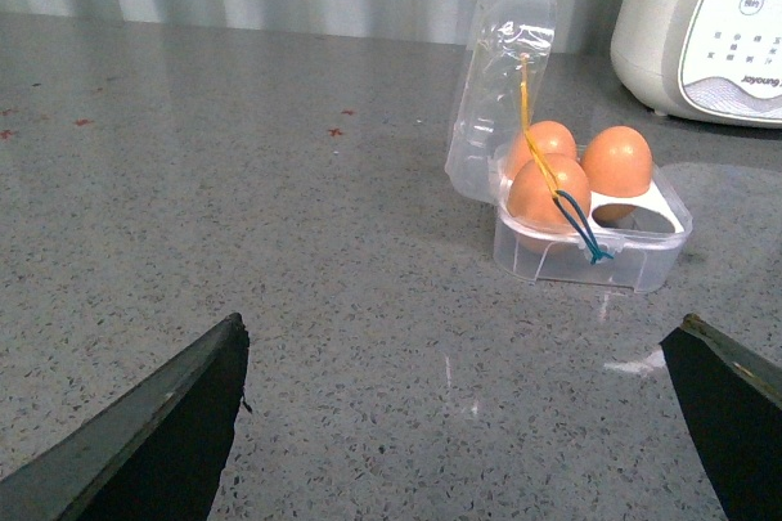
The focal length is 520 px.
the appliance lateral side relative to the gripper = Right.
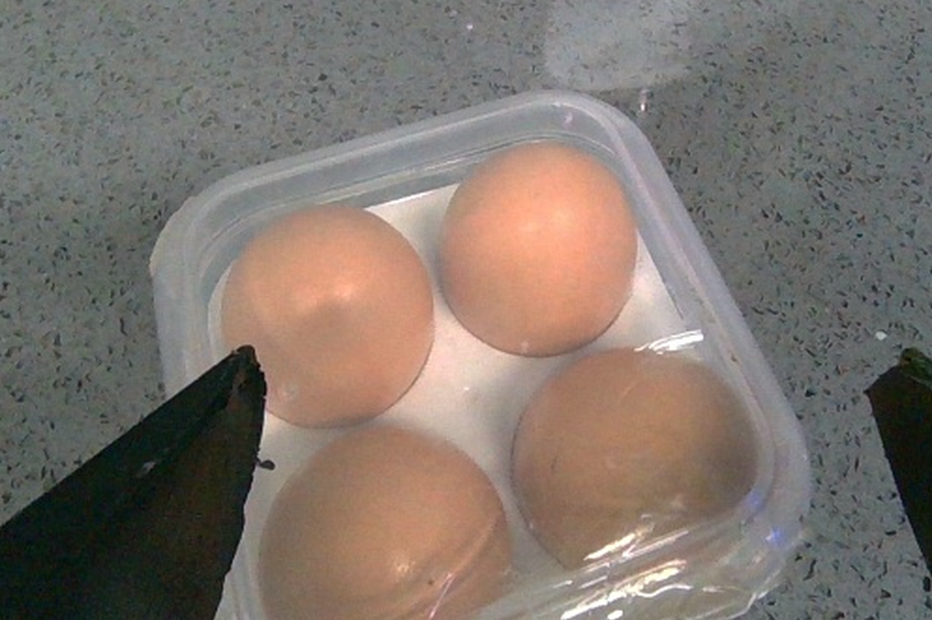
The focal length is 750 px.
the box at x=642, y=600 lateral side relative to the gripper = Right.
